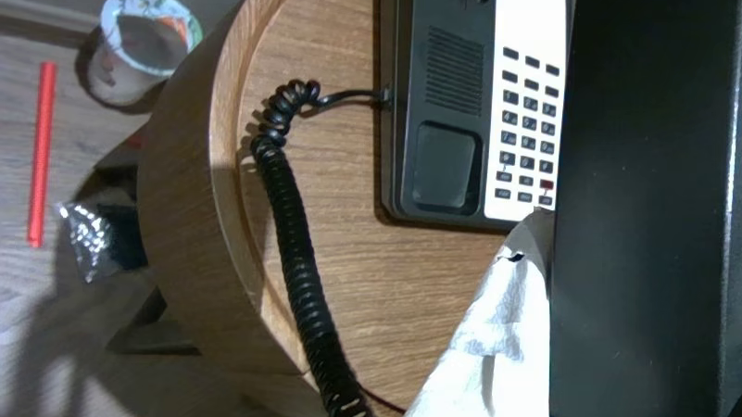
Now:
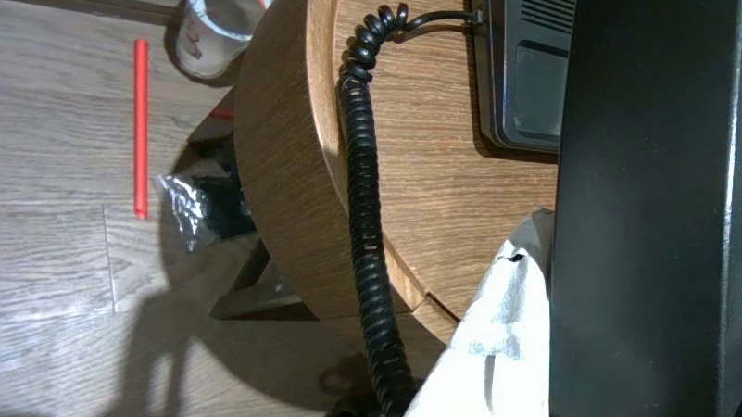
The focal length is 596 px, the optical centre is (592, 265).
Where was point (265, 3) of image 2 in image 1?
[187, 40]
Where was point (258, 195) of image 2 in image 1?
[157, 249]
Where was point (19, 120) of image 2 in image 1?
out of view
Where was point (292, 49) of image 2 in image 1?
[196, 120]
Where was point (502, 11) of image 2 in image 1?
[407, 92]
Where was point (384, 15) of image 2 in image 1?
[295, 87]
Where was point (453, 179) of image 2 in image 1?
[353, 245]
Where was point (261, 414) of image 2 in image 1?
out of view
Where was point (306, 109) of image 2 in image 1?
[205, 181]
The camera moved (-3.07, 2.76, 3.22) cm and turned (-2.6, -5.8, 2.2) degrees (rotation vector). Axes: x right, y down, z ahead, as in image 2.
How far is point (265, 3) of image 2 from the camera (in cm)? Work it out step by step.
Same point in image 1: (187, 40)
Lens distortion: small
Without the rotation = (187, 40) rotated by (2.6, 5.8, -2.2) degrees = (256, 37)
Parallax in y = 37 − 3 = 34 px
Pixels from centre = 37 − 265 = -228 px
Depth = (focal length × move down − pixels from centre × move ahead) ÷ parallax = (596 × 2.76 − (-228) × 3.22) ÷ 34 = (1644.96 − (-734.16)) ÷ 34 = 2379.12 ÷ 34 = 70.0 cm
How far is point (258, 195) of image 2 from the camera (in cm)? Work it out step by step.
Same point in image 1: (157, 249)
Lens distortion: small
Without the rotation = (157, 249) rotated by (2.6, 5.8, -2.2) degrees = (242, 238)
Parallax in y = 238 − 195 = 43 px
Pixels from centre = 238 − 265 = -27 px
Depth = (focal length × move down − pixels from centre × move ahead) ÷ parallax = (596 × 2.76 − (-27) × 3.22) ÷ 43 = (1644.96 − (-86.94)) ÷ 43 = 1731.9 ÷ 43 = 40.3 cm
